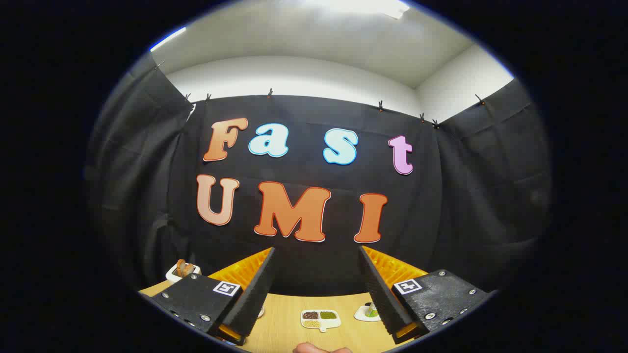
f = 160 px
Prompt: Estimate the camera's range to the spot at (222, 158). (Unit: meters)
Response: about 0.737 meters

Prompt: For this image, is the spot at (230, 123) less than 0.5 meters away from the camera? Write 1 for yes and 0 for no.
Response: 0

